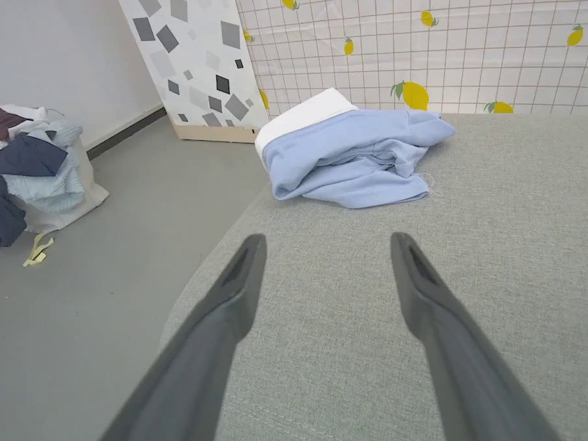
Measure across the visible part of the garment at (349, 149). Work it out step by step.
Actual size ≈ 20.4 cm
Edge pixels: (257, 138), (421, 158)
Size in pixels = sqrt((421 - 257)^2 + (158 - 138)^2) = 165 px
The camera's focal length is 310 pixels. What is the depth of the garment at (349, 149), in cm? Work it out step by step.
Distance from the camera = focal length * actual size / size in pixels = 310 * 20.4 / 165 = 38.3 cm
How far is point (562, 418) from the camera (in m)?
0.192
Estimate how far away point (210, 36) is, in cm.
112.1
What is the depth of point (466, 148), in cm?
40.7
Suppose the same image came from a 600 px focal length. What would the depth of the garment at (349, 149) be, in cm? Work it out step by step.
Distance from the camera = focal length * actual size / size in pixels = 600 * 20.4 / 165 = 74.2 cm
